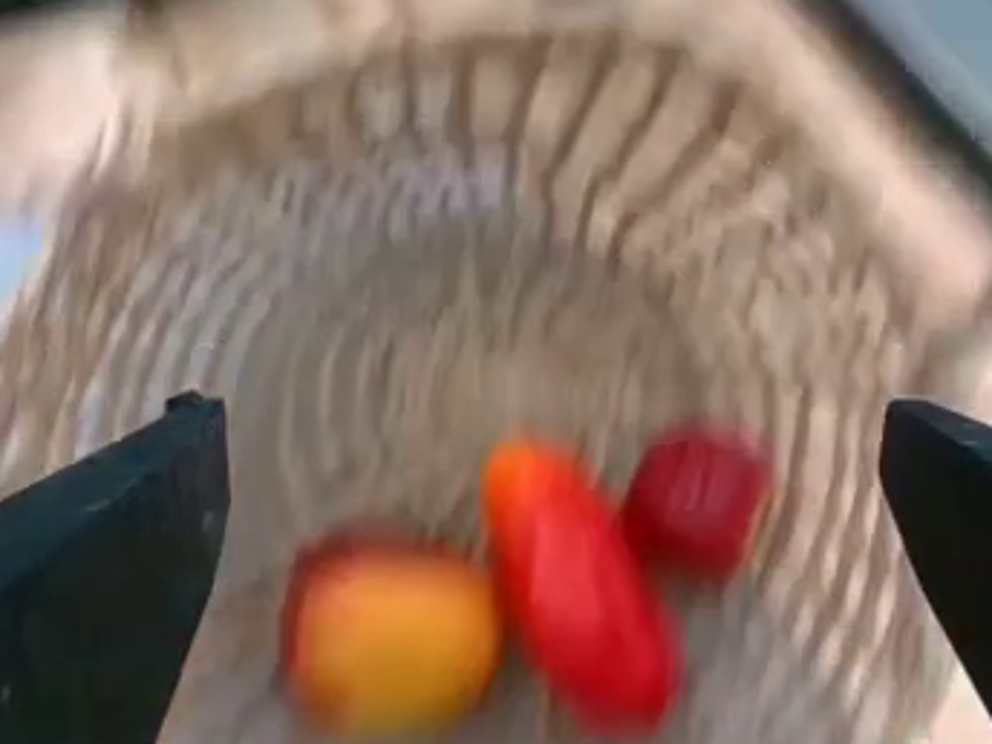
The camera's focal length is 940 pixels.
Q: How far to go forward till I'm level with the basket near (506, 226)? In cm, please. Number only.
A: 37.8
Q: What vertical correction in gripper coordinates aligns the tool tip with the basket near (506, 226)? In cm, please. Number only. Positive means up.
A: -9.4
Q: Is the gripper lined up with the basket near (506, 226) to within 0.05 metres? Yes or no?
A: no
